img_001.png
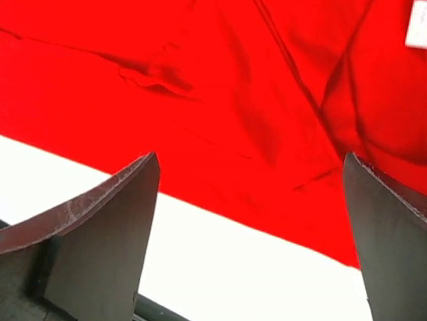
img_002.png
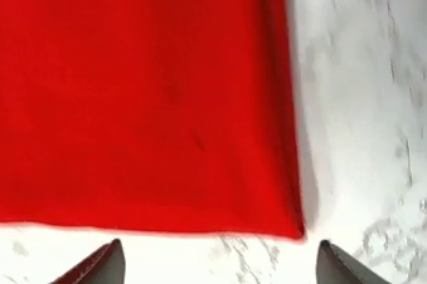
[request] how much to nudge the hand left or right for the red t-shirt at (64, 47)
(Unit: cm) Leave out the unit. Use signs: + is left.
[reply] 6.7
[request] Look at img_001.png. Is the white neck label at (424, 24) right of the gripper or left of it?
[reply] right
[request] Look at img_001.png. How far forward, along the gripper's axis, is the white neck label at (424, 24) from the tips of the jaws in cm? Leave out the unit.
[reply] 9.5
